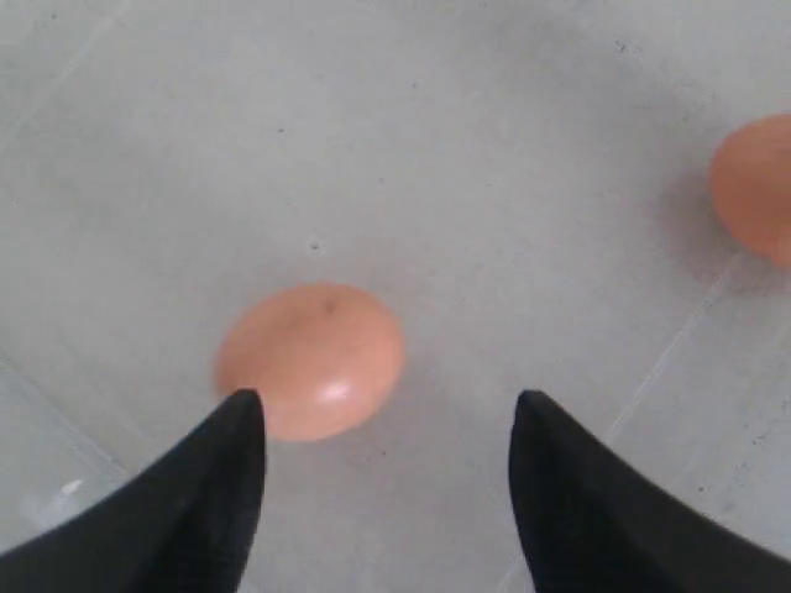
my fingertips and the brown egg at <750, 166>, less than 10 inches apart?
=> yes
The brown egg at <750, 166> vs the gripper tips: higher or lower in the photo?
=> higher
